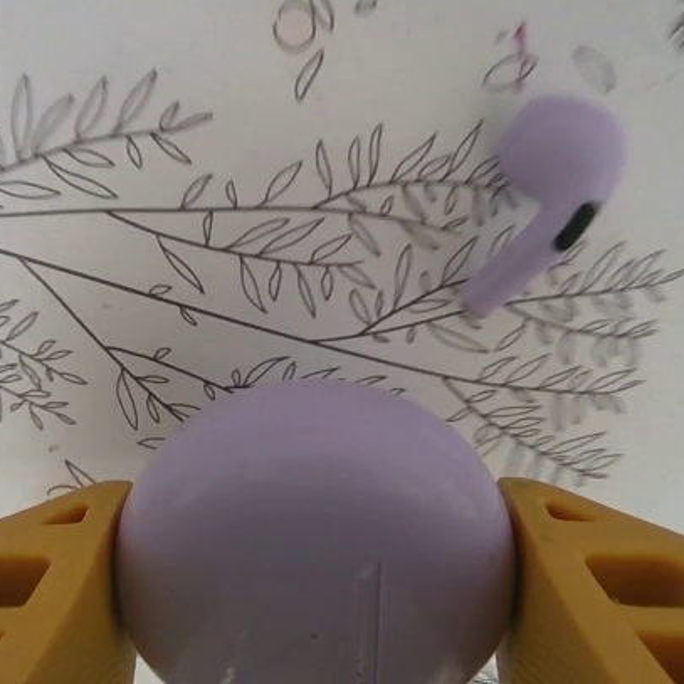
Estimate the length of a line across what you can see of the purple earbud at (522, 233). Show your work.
True span ≈ 3.4 cm
Opposite edges: (481, 317), (587, 104)
Apparent span = √((587 - 481)² + (317 - 104)²) = 238 px
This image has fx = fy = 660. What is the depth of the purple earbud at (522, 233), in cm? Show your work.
Depth = focal length × true span / apparent span = 660 × 3.4 / 238 = 9.4 cm
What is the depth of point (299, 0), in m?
0.088
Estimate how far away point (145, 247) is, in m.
0.097
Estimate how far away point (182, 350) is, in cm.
10.2
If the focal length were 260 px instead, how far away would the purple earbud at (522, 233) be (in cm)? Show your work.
Depth = focal length × true span / apparent span = 260 × 3.4 / 238 = 3.7 cm
